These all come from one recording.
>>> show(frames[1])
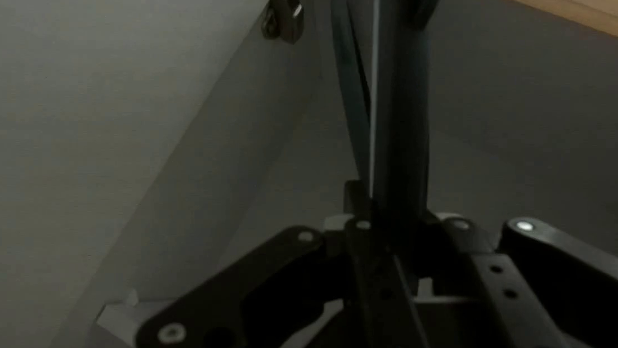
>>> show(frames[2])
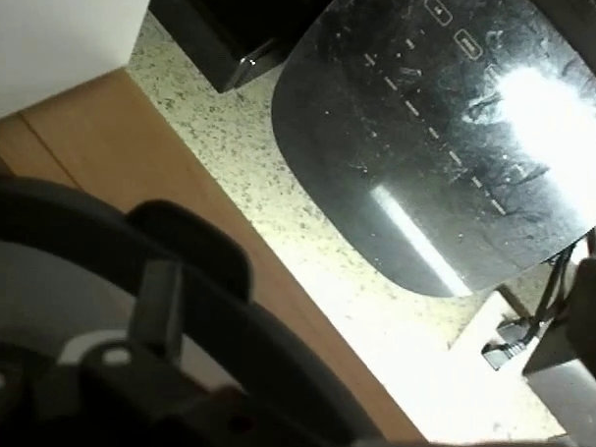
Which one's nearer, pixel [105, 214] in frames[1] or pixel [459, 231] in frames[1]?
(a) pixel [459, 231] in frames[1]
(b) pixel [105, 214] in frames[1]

a

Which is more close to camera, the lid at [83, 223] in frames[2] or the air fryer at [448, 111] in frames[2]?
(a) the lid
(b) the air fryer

a

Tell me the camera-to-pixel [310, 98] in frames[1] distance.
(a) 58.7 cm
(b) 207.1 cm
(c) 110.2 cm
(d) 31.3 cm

a

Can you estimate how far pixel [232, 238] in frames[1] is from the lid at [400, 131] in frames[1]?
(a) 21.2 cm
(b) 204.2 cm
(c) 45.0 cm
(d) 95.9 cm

c

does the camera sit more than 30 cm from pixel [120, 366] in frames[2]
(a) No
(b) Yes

a

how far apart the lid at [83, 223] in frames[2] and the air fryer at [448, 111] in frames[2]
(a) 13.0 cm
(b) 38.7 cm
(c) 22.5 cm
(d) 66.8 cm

b

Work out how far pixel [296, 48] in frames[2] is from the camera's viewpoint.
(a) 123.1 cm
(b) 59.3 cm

b

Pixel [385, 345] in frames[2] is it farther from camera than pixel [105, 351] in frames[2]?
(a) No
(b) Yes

b

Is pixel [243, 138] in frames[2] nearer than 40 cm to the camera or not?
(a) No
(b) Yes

a

